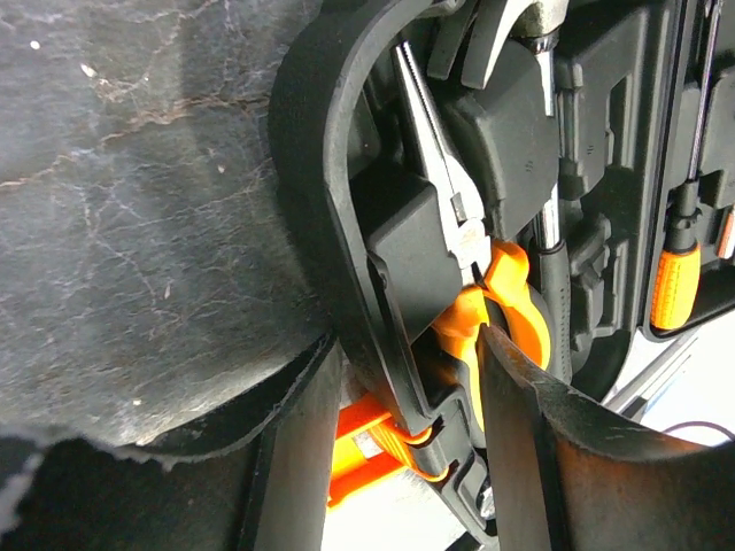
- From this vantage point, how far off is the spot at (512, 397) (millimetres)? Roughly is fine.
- roughly 92 millimetres
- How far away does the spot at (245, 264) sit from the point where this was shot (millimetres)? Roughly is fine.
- roughly 123 millimetres
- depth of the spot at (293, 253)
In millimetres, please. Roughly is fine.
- roughly 132 millimetres
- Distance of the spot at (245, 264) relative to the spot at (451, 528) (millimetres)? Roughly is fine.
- roughly 230 millimetres
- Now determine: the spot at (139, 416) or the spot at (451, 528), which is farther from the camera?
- the spot at (451, 528)
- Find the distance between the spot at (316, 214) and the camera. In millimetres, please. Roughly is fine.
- roughly 107 millimetres
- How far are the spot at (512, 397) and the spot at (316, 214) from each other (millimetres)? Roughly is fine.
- roughly 55 millimetres
